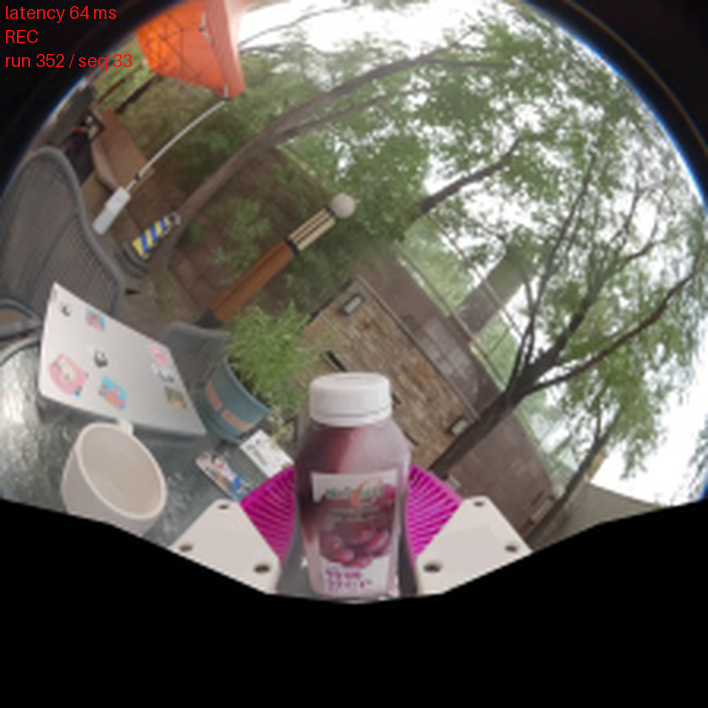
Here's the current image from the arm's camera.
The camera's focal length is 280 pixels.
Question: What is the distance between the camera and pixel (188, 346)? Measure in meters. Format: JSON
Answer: {"result_m": 0.76}

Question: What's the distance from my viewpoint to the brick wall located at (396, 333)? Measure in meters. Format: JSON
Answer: {"result_m": 3.31}

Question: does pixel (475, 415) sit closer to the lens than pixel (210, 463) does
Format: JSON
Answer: {"result": false}

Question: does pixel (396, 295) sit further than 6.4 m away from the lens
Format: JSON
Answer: {"result": false}

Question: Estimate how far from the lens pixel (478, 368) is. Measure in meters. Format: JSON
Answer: {"result_m": 3.52}

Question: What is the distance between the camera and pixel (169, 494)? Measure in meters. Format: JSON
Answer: {"result_m": 0.25}

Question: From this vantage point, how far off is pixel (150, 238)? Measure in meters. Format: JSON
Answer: {"result_m": 2.05}

